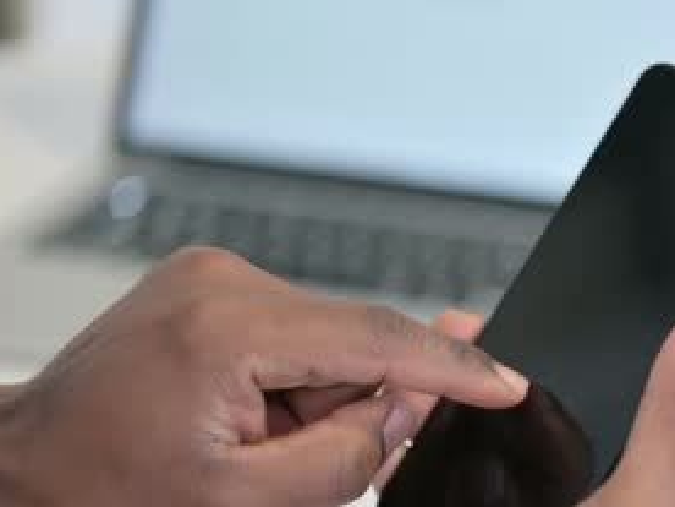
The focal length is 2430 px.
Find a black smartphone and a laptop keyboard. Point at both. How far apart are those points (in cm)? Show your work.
Black smartphone: pixel (600, 317), depth ≈ 79.5 cm
Laptop keyboard: pixel (302, 248), depth ≈ 109.3 cm
Offset across the image ≈ 13.3 cm
Depth offset = 109.3 - 79.5 = 29.8 cm
Straight-line distance = √(offset across the image² + depth offset²) = √(13.3² + 29.8²) = 32.6 cm
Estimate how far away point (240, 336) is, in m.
0.75
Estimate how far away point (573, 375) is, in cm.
78.8
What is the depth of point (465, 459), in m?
0.80
